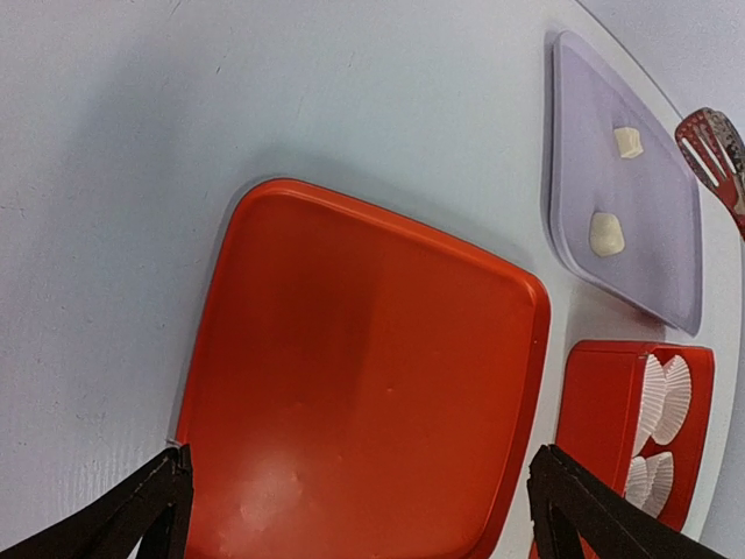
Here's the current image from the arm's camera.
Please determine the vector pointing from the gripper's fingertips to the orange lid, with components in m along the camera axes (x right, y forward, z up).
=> (-0.002, 0.079, -0.015)
